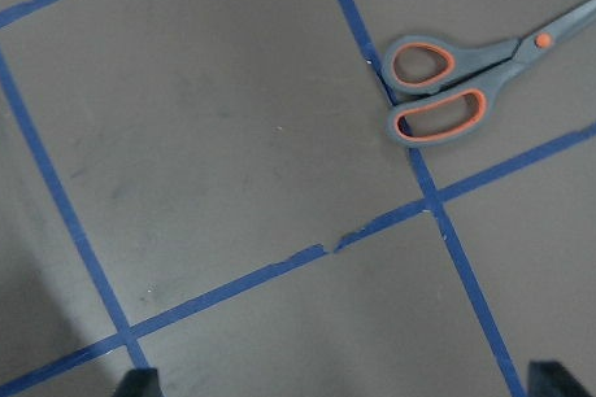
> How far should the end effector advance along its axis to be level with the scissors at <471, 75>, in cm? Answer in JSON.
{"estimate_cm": 27.0}
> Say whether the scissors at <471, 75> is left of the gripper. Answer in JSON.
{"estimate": false}
